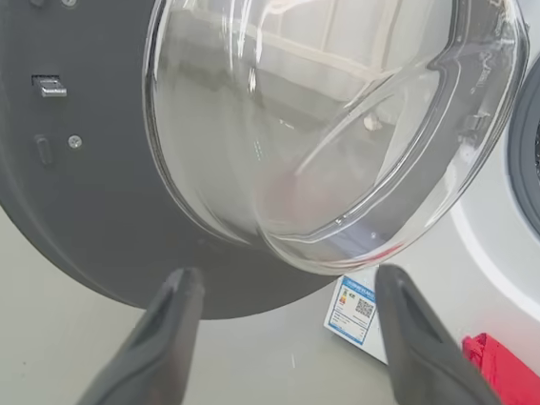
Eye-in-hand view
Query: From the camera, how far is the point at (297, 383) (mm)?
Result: 650
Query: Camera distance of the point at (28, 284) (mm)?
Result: 680
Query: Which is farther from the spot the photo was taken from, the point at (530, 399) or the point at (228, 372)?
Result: point at (228, 372)
